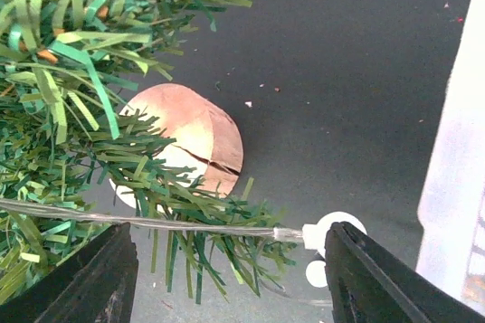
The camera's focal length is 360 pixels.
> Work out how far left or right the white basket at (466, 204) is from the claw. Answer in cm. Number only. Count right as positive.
8.1
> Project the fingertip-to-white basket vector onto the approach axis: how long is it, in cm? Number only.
2.5
